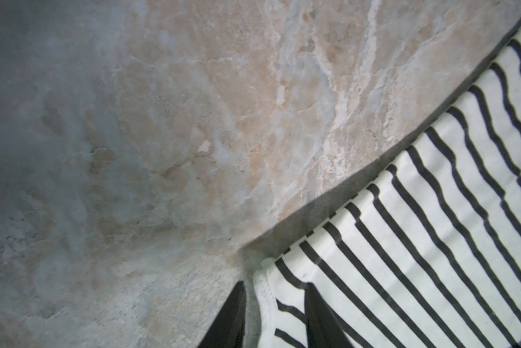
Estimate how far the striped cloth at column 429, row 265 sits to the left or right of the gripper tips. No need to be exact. Right by 123 mm
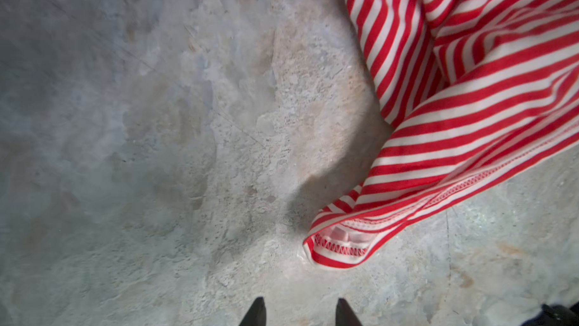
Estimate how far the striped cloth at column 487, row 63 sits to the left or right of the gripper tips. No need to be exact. Right by 86 mm
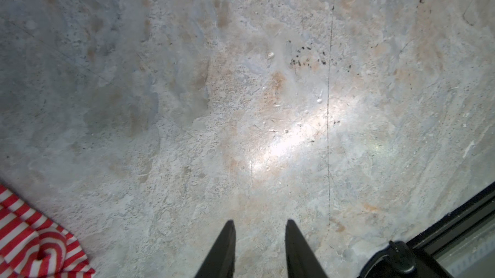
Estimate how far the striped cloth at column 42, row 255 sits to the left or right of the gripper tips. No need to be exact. Left by 152 mm
